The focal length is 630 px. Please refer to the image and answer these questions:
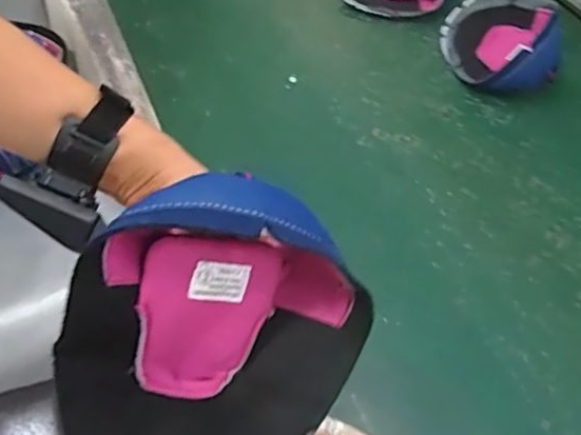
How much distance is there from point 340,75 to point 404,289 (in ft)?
1.443

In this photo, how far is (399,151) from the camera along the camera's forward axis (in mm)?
925

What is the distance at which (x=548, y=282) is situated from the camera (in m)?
0.748

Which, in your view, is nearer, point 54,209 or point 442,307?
point 54,209

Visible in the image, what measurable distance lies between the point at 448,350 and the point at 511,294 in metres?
0.111

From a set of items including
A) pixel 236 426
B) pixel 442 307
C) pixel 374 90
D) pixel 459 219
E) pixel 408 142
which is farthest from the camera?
pixel 374 90

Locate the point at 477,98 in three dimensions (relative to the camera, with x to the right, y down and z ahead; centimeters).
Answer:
(30.4, -19.3, 100.2)

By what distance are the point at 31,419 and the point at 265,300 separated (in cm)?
34.7

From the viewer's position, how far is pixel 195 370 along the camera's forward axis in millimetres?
403

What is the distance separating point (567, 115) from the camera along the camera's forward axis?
977mm

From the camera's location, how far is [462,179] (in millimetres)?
872

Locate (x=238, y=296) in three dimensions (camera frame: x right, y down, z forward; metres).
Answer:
(-0.030, 0.048, 0.389)

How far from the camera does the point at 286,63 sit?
1.079m

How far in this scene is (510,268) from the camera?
76.8 centimetres

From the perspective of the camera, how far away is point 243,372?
1.348 feet

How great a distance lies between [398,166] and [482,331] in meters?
0.282

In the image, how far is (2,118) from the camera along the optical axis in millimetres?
404

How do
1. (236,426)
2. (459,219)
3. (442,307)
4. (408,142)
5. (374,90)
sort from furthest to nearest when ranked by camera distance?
(374,90)
(408,142)
(459,219)
(442,307)
(236,426)

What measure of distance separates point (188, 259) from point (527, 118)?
0.772 metres

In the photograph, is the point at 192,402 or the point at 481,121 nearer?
the point at 192,402

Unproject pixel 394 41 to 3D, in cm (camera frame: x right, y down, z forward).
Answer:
(18.9, -31.6, 111.4)

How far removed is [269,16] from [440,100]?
1.262 feet
